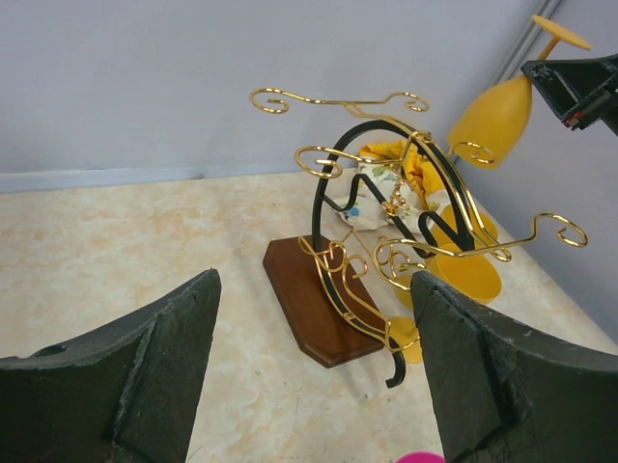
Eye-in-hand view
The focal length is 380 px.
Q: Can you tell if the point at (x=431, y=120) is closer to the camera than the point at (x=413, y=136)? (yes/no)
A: No
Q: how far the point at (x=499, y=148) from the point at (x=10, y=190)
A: 677 millimeters
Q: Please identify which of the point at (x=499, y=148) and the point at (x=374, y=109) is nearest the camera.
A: The point at (x=499, y=148)
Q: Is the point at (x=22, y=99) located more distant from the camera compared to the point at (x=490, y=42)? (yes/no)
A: No
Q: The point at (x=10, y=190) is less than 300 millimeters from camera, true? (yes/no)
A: No
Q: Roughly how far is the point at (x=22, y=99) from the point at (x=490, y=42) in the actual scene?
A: 827 millimeters
